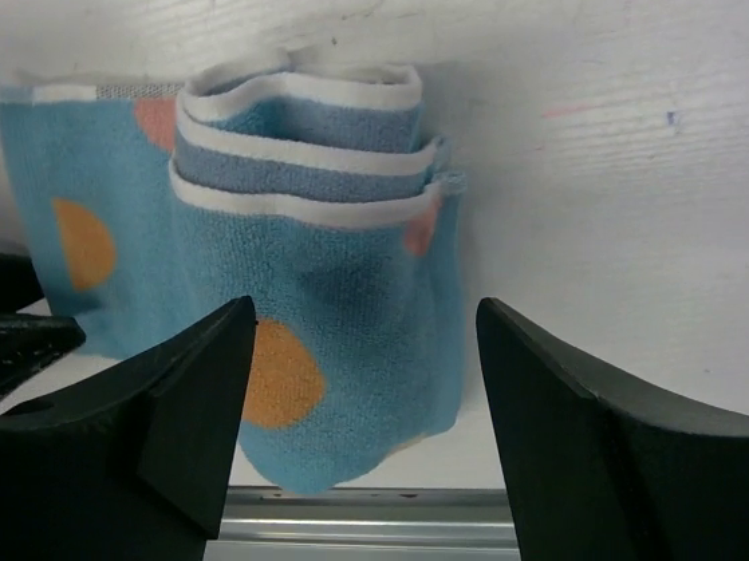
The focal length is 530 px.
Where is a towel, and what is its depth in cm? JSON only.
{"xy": [286, 185], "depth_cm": 15.8}
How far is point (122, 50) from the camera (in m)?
0.196
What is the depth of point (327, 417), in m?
0.182
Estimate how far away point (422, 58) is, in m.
0.175
